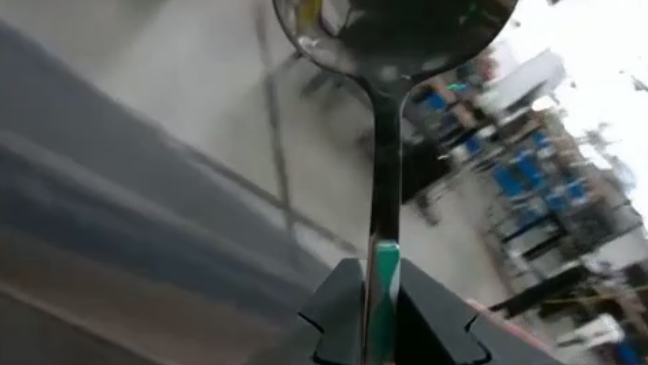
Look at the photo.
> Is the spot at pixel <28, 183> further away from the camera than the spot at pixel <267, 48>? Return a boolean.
False
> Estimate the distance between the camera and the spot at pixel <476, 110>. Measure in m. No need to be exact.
4.3
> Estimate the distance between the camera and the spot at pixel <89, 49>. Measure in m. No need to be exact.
1.6
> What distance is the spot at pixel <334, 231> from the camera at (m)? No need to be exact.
2.4
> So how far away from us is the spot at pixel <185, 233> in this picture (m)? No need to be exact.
0.2
